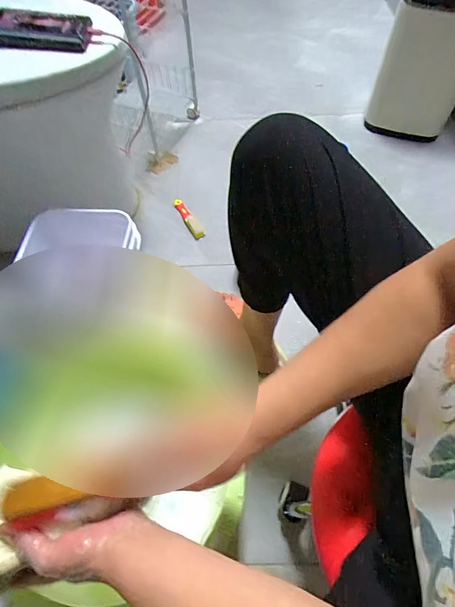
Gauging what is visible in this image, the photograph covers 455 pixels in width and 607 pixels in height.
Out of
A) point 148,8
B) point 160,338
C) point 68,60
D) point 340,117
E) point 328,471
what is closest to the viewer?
point 328,471

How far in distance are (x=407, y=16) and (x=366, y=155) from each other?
317 mm

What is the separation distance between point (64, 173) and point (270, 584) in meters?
0.88

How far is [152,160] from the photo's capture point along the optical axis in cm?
105.2

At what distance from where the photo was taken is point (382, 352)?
0.29 meters

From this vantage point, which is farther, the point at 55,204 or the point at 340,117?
the point at 340,117

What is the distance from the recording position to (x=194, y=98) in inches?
44.88

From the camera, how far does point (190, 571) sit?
0.925ft

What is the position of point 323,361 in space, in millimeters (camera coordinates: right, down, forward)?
(85, 51, 311)

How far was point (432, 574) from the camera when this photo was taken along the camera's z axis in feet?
0.67

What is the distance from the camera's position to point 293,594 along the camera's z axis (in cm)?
25.8

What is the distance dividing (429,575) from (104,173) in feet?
3.10

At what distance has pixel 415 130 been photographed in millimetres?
1140

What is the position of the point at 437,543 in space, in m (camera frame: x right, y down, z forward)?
(0.126, 0.144, 0.210)

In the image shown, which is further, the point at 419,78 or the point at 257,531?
the point at 419,78

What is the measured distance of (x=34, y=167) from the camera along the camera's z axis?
79.0 centimetres

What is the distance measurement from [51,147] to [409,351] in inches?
32.38

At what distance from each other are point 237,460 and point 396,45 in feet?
3.42

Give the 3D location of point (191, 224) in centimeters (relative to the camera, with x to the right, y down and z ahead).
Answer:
(-9.6, -21.1, 93.5)

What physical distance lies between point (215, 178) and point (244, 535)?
2.908ft

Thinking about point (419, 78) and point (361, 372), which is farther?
point (419, 78)

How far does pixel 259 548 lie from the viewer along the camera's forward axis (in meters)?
0.58

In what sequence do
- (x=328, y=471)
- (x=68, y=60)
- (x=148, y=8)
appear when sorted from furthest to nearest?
1. (x=148, y=8)
2. (x=68, y=60)
3. (x=328, y=471)
